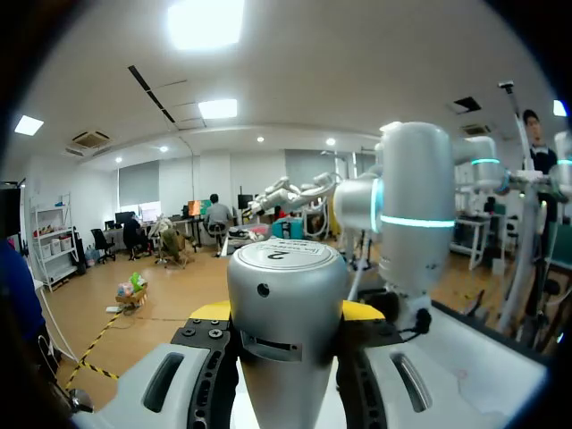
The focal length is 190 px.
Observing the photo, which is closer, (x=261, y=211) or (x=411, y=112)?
(x=261, y=211)

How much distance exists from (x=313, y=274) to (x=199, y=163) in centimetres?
517.1

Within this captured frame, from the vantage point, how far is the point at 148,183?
402.4 centimetres

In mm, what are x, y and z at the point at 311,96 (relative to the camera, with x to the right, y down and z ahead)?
(315, -1897, 2404)

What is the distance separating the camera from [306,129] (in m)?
3.638

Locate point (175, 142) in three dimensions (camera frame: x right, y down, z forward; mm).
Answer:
(-2489, -1707, 3296)

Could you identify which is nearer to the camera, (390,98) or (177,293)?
(177,293)

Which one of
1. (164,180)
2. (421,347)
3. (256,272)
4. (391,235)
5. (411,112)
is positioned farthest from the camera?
(164,180)

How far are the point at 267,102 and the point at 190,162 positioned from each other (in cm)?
288.5

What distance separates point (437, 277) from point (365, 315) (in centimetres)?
15.4

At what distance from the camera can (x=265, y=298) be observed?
0.206ft

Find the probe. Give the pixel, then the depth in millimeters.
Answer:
(286, 357), 65 millimeters

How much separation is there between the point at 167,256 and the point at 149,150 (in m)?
2.480

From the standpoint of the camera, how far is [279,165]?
15.848ft

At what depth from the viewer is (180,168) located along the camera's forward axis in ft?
13.900

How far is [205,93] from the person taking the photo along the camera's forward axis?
6.413ft

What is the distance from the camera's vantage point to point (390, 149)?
17.8 centimetres

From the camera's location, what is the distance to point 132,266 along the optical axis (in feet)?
9.132
